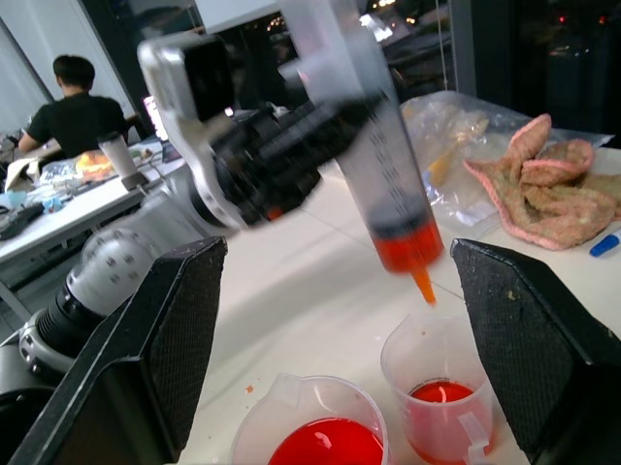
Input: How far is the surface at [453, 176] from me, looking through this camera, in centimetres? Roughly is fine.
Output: 61 cm
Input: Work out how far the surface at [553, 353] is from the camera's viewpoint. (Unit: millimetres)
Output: 62 mm
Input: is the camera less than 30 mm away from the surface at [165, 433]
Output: nope
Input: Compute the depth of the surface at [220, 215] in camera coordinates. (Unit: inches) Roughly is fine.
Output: 10 in
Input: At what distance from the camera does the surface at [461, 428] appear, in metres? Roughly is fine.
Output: 0.26 m
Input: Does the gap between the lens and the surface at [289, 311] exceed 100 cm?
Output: nope
